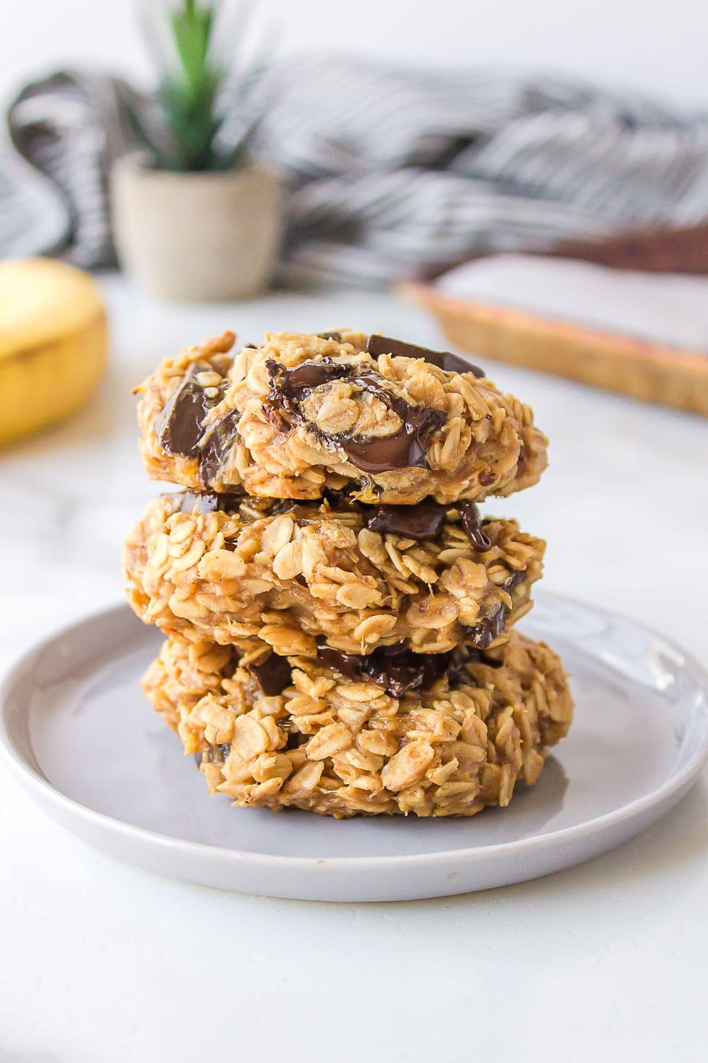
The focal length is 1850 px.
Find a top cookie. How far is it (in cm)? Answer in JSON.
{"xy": [336, 423], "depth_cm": 31.7}
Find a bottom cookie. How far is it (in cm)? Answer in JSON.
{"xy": [366, 724], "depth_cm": 33.6}
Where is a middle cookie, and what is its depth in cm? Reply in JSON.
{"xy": [327, 572], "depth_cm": 32.3}
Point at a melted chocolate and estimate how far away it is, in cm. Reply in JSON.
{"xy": [350, 443], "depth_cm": 31.7}
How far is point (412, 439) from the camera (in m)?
0.32
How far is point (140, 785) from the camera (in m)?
0.35
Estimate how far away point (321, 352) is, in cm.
33.0
